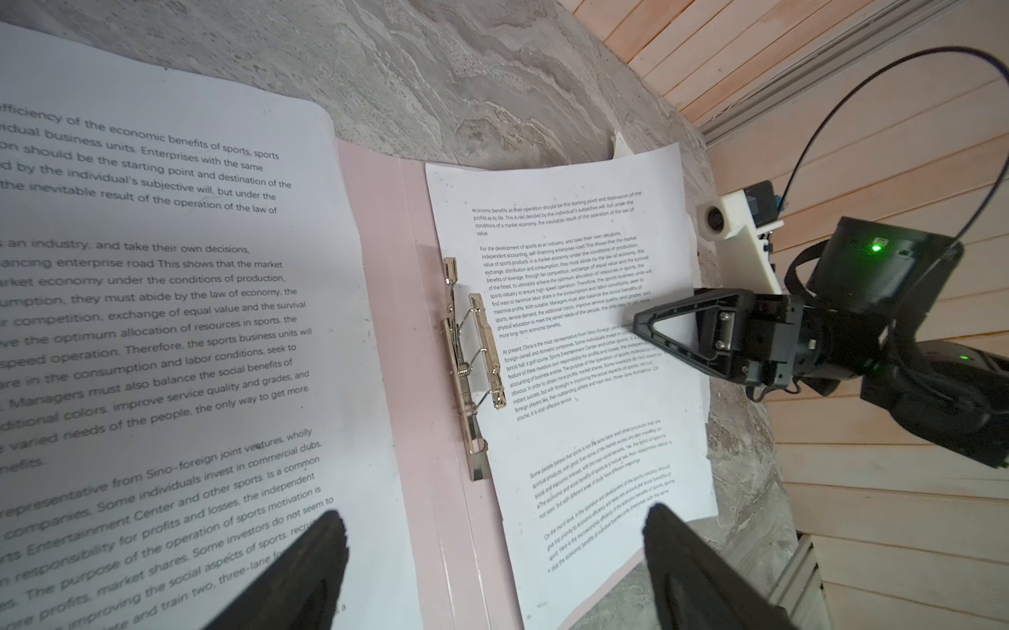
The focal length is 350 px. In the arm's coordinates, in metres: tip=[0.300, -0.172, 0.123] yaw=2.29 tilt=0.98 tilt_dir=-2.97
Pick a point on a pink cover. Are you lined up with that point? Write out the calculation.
Pink cover: at (453, 515)
Where the gripper would land, going straight down: (356, 494)
Gap right in the image ≈ 0.058 m
Gap up in the image ≈ -0.015 m
Image right, in the arm's axes = (cos(yaw), sin(yaw)) = (cos(2.29), sin(2.29)) = (-0.659, 0.752)
Image up, in the arm's axes = (-sin(yaw), cos(yaw)) = (-0.752, -0.659)
Move = gap right × image right + gap up × image up = 0.058 × (-0.659, 0.752) + (-0.015) × (-0.752, -0.659) = (-0.027, 0.054) m
Goal = tip + move = (0.300, -0.172) + (-0.027, 0.054) = (0.273, -0.118) m
Distance to move = √((-0.027)² + 0.054²) = 0.060 m
Lined up (within 0.02 m)? 0.060 ≥ 0.02, so no
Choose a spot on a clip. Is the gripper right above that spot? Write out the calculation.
Clip: at (460, 366)
Where the gripper would land, going straight down: (356, 494)
Gap right in the image ≈ 0.056 m
Gap up in the image ≈ 0.067 m
Image right, in the arm's axes = (cos(yaw), sin(yaw)) = (cos(2.29), sin(2.29)) = (-0.659, 0.752)
Image up, in the arm's axes = (-sin(yaw), cos(yaw)) = (-0.752, -0.659)
Move = gap right × image right + gap up × image up = 0.056 × (-0.659, 0.752) + 0.067 × (-0.752, -0.659) = (-0.087, -0.002) m
Goal = tip + move = (0.300, -0.172) + (-0.087, -0.002) = (0.213, -0.174) m
Distance to move = √((-0.087)² + (-0.002)²) = 0.087 m
Lined up (within 0.02 m)? 0.087 ≥ 0.02, so no
